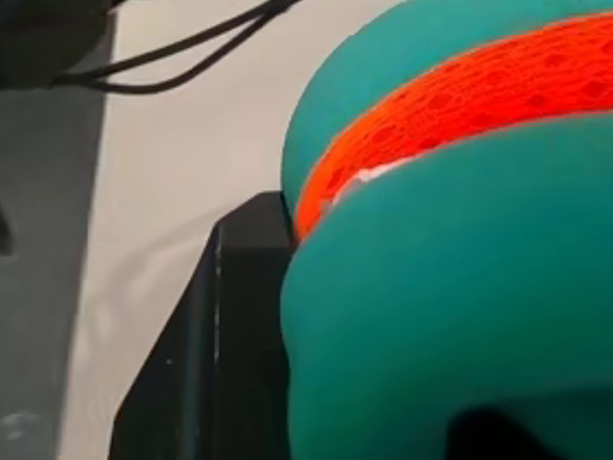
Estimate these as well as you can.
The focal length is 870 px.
closer to camera (the surface at (9, 3) vs the surface at (281, 391)):
surface at (281, 391)
nearer to lens (the surface at (298, 215) / the surface at (379, 296)):
surface at (379, 296)
Distance (the surface at (548, 55), the surface at (281, 391)) (millimetres):
31
the surface at (298, 215) / the surface at (513, 90) distance (millimetres):
23
the surface at (548, 55) range from camera (millimetres):
61
d(the surface at (489, 112), the surface at (379, 296)) (millimetres):
16
measured depth of the surface at (489, 112) (millimetres):
62
